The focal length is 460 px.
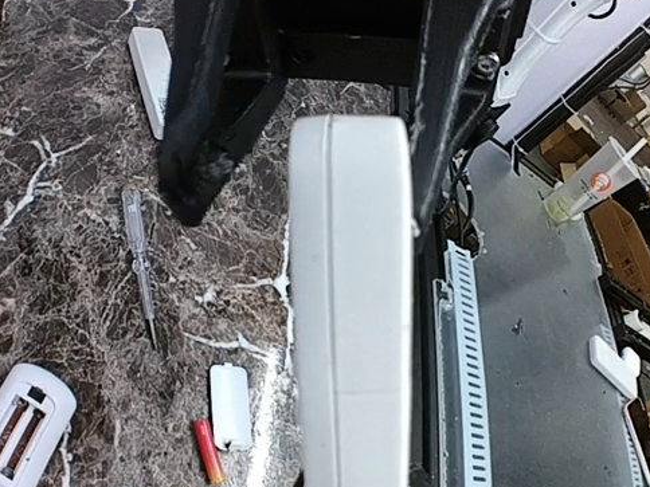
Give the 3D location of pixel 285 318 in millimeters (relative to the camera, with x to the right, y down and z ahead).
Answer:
(-32, 60, 367)

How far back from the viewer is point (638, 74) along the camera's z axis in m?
0.66

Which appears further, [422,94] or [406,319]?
[422,94]

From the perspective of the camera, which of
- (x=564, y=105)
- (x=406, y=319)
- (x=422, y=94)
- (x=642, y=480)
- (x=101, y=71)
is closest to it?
(x=406, y=319)

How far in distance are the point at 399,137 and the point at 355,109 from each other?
0.57 m

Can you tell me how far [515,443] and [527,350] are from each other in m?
0.13

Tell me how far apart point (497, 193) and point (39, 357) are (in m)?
0.65

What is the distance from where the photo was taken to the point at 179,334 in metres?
0.31

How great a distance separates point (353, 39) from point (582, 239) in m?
0.85

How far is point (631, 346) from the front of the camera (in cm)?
68.1

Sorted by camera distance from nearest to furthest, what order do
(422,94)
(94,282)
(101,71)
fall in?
1. (422,94)
2. (94,282)
3. (101,71)

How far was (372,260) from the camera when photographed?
0.181 feet

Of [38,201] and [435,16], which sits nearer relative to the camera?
[435,16]

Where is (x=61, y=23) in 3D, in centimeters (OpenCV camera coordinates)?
(-28.3, -23.1, 39.7)

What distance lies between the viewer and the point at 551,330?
1.884 feet

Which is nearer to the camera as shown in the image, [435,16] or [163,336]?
[435,16]

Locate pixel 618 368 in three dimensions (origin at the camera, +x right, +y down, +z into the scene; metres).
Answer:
(0.459, 0.199, 0.606)

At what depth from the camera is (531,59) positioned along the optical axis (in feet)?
1.39

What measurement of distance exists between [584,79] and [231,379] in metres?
0.73

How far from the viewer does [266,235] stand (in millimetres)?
403

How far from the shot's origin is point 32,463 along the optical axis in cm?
20.0

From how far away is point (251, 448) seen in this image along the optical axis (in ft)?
0.96

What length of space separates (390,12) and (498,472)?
1.384 feet
